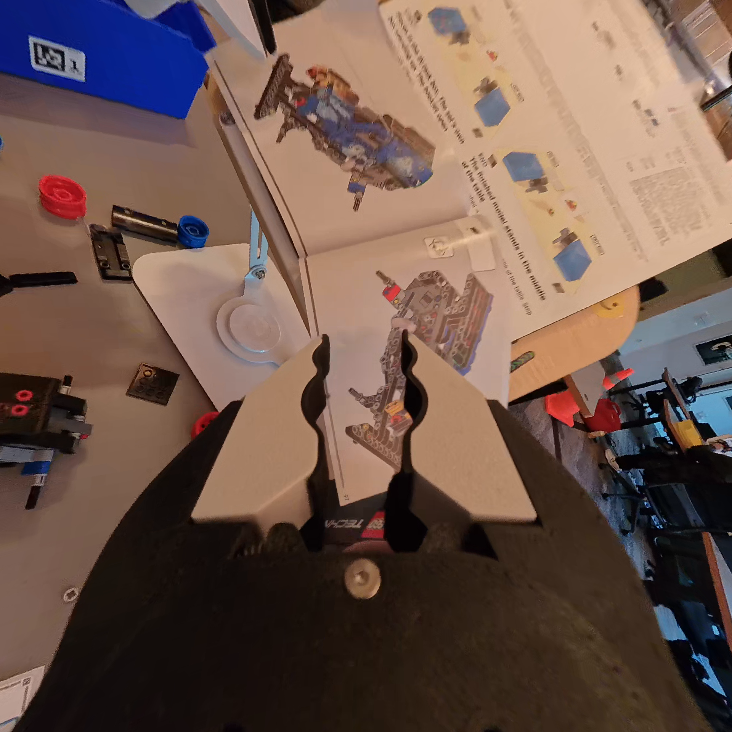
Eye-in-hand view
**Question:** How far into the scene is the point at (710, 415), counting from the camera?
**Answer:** About 15.0 ft.

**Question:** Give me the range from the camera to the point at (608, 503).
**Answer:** About 9.9 ft.

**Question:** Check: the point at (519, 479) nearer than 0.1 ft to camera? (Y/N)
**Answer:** N.

